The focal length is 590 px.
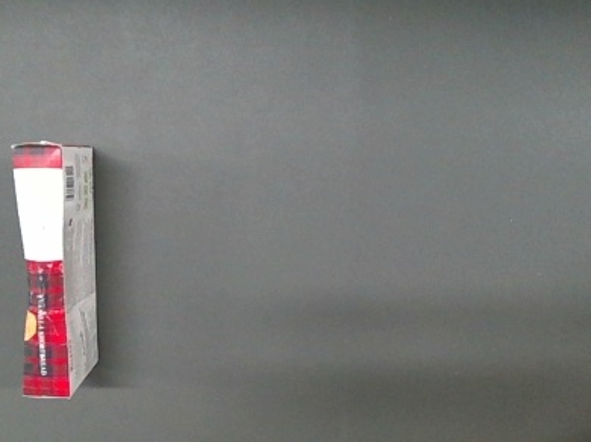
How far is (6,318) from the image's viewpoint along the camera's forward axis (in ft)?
1.711

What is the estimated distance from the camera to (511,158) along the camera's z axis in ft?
1.814

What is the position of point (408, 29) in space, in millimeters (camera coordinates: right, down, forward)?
(94, -162, 531)

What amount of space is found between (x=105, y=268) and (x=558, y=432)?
0.467 meters

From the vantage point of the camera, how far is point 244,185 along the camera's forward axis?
1.746 feet

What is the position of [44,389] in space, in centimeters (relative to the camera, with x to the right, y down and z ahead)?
(-20.7, 13.9, 45.6)

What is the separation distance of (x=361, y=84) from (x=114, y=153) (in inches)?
8.85

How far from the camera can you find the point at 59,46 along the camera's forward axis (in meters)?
0.502

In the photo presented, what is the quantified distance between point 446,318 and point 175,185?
0.282m

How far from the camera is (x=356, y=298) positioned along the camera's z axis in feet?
1.817

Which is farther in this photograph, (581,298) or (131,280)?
(581,298)

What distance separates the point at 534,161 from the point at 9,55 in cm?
47.1

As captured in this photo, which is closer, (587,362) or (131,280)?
(131,280)

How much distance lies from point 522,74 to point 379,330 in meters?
0.258

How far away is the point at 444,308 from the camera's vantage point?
56.3 cm

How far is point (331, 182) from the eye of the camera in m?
0.540

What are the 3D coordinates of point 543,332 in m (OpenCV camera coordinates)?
(0.233, 0.107, 0.575)

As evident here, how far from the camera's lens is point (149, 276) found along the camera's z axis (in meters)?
0.531

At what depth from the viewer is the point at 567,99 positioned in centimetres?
55.3

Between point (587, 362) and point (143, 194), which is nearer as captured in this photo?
point (143, 194)

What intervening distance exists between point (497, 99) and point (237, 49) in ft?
0.760
